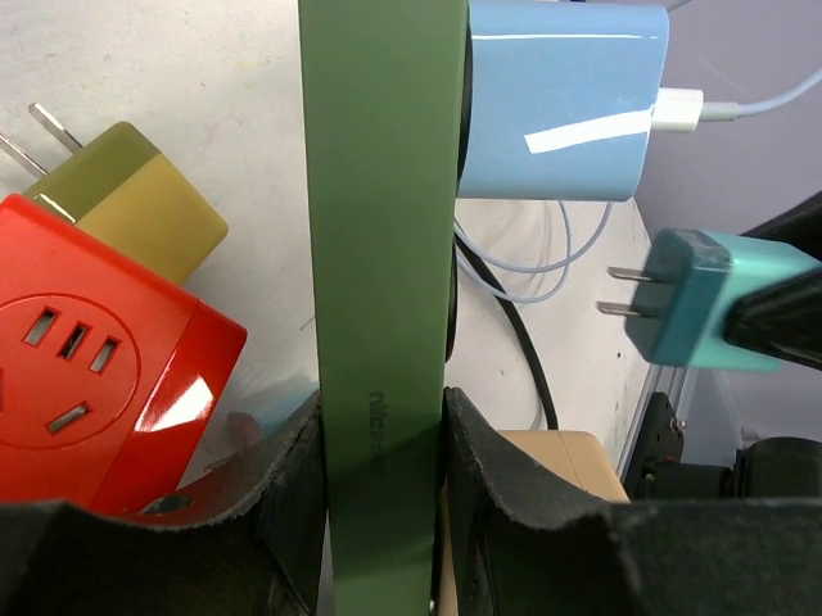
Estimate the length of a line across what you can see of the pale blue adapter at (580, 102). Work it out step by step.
Real span ~ 4.0 cm
Edge pixels: (471, 97), (652, 106)
Span in the image = sqrt((652 - 471)**2 + (106 - 97)**2) = 181 px
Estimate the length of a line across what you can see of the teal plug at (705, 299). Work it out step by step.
Real span ~ 4.2 cm
Edge pixels: (696, 367), (715, 233)
Span in the image = sqrt((715 - 696)**2 + (367 - 233)**2) = 135 px
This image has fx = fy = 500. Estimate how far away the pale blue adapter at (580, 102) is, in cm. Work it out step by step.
Distance = focal length * real span / span in the image = 500 * 4.0 / 181 = 11.0 cm
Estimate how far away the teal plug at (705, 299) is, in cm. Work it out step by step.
Distance = focal length * real span / span in the image = 500 * 4.2 / 135 = 15.6 cm
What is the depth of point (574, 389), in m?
0.377
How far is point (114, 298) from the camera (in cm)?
11.0
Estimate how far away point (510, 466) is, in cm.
8.7
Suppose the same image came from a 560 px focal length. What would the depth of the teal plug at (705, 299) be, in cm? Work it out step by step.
Distance = focal length * real span / span in the image = 560 * 4.2 / 135 = 17.4 cm
